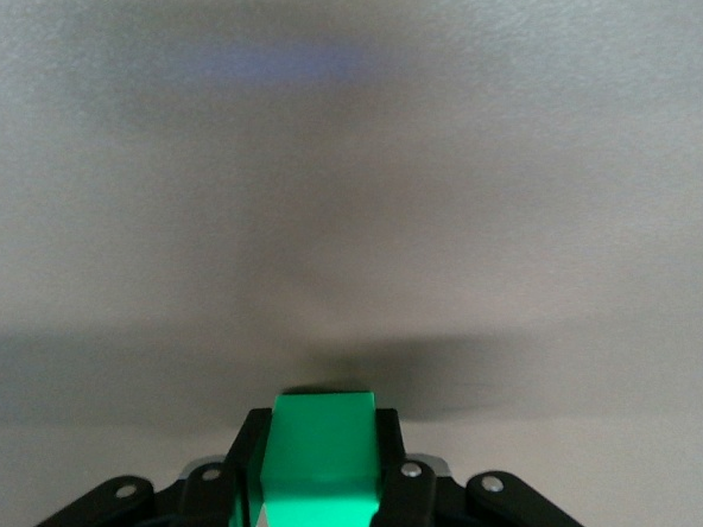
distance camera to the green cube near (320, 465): 134 millimeters
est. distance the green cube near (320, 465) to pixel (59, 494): 132 millimeters
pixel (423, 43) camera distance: 112 millimeters
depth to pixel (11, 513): 197 millimeters
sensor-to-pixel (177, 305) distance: 148 millimeters
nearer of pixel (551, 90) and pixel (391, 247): pixel (551, 90)
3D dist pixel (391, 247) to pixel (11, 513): 204 millimeters
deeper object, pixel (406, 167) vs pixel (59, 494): pixel (59, 494)
